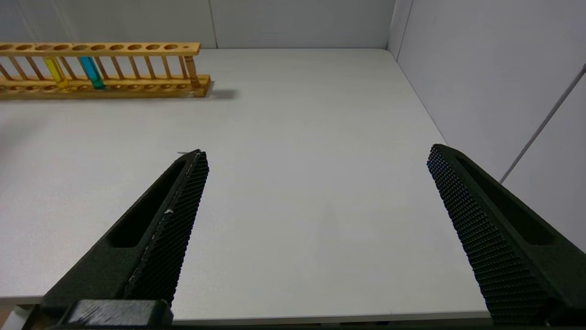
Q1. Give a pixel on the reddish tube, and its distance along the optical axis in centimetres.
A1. no reddish tube in this image

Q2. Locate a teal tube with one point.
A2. [91, 73]

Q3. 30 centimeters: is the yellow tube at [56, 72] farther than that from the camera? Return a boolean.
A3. true

